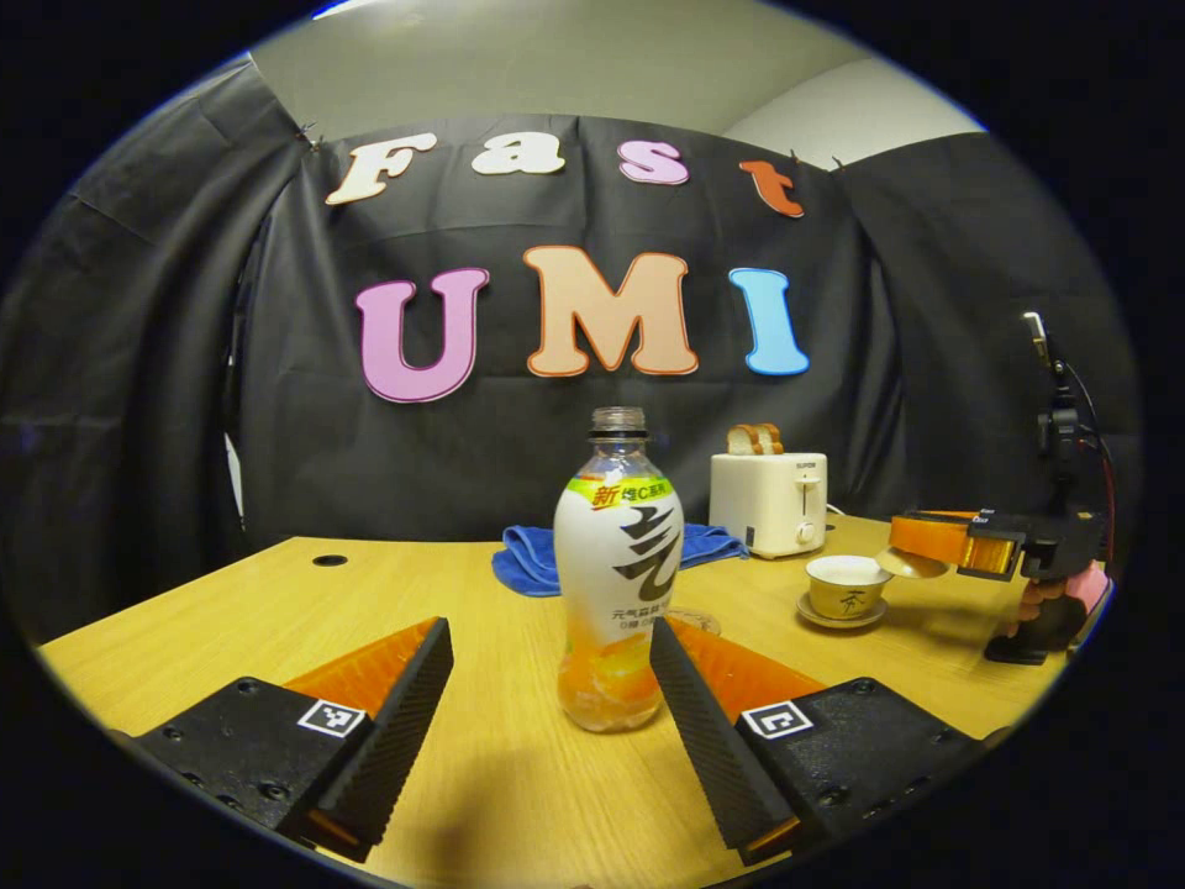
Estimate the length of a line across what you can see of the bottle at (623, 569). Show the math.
Actual span ≈ 5.6 cm
Opposite edges: (557, 569), (677, 569)
Span in pixels = 677 - 557 = 120 px
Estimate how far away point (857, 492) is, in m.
0.846
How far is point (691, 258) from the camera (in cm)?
82.5
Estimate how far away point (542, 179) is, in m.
0.796
